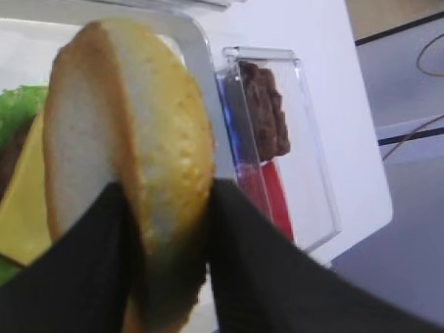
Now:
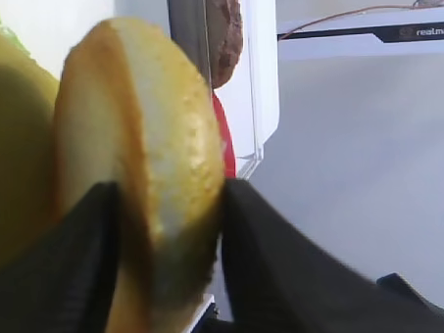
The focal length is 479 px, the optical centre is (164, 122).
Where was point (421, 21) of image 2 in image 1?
out of view
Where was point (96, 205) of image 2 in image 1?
on the gripper
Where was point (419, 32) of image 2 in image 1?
out of view
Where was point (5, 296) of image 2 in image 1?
on the gripper
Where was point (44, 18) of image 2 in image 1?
hidden
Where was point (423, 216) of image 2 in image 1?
out of view
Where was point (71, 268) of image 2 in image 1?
on the gripper
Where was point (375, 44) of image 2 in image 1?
out of view
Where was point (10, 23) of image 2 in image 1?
hidden
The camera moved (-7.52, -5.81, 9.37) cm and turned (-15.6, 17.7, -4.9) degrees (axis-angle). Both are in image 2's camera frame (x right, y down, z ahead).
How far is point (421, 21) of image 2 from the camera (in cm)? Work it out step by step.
Match in image 1: out of view, so can't triangulate
Depth ≈ 103.7 cm
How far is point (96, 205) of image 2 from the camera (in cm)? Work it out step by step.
Match in image 1: it moves with the camera, so can't triangulate
Depth ≈ 10.2 cm
